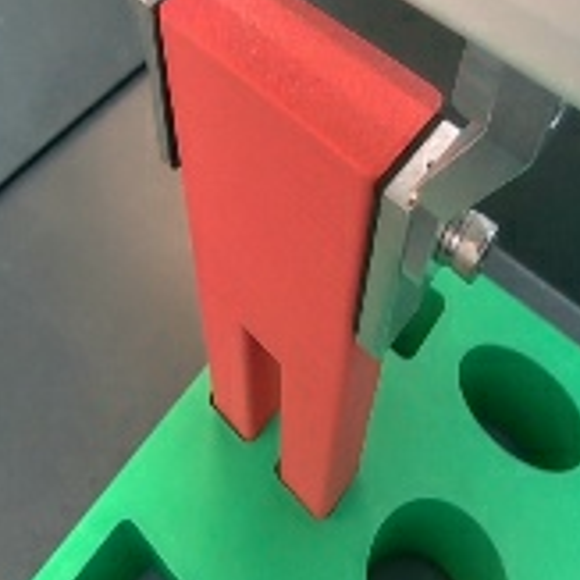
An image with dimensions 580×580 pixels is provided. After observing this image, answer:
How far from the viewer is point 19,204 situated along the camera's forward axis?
36.8 centimetres

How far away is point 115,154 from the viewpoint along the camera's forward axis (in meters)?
0.389

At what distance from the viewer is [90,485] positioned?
0.277 metres

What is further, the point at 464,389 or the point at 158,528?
the point at 464,389

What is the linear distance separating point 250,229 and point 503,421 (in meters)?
0.195

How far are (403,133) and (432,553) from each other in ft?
0.620

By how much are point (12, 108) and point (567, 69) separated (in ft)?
1.276

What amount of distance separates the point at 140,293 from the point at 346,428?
0.637ft

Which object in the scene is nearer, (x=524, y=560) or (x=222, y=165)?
(x=222, y=165)

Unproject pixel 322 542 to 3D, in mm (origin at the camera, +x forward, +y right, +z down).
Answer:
(216, 13, 75)

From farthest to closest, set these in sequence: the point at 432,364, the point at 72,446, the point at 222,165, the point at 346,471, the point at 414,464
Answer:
1. the point at 72,446
2. the point at 432,364
3. the point at 414,464
4. the point at 346,471
5. the point at 222,165

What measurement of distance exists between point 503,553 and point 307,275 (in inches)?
5.39

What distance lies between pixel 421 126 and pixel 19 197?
13.27 inches

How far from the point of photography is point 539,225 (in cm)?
32.6

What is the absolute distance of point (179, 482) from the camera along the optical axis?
22.7 centimetres

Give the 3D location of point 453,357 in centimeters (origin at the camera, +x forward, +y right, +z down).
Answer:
(25.5, 7.4, 2.3)

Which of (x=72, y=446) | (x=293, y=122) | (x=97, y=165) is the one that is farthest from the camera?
(x=97, y=165)

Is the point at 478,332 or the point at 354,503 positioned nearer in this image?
the point at 354,503

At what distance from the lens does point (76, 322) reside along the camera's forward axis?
32.4 centimetres

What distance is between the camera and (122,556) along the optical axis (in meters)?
0.232

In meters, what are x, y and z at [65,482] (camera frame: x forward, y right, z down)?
(0.278, -0.117, 0.075)

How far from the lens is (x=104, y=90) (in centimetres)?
41.5

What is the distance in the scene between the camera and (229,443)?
235 millimetres
